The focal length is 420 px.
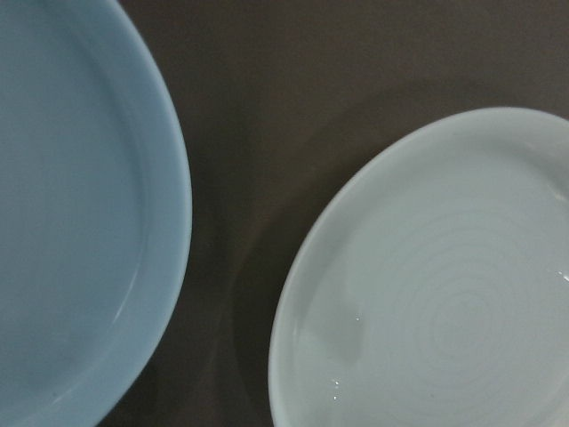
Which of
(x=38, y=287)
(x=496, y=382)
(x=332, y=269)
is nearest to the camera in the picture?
(x=38, y=287)

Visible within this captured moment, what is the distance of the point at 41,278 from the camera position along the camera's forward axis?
0.428 feet

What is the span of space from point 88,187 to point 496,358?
17.5 centimetres

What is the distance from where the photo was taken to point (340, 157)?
0.154 meters

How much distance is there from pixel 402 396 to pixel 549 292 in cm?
8.0

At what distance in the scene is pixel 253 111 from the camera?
0.470ft

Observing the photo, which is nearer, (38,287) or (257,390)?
(38,287)

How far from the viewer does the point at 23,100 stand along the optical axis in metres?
0.121

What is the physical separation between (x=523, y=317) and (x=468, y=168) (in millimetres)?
74

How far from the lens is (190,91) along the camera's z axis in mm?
137

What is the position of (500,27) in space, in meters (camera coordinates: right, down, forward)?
(0.085, -0.076, 0.163)

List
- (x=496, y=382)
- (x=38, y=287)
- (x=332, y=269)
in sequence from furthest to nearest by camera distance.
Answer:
(x=496, y=382)
(x=332, y=269)
(x=38, y=287)

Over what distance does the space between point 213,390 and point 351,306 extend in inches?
2.36

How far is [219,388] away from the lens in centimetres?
15.6

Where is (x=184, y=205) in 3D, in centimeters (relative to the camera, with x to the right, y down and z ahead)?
(-2.8, -0.4, 12.0)

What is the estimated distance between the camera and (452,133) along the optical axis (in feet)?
0.472

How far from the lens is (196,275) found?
5.78 inches

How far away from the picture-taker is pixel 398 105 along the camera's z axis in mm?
157

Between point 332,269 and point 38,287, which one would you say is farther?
point 332,269

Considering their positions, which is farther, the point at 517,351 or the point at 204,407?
the point at 517,351

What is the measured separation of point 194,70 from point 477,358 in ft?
0.526

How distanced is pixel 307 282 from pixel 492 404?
109mm

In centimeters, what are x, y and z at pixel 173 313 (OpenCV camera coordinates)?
(-3.9, 3.2, 14.7)
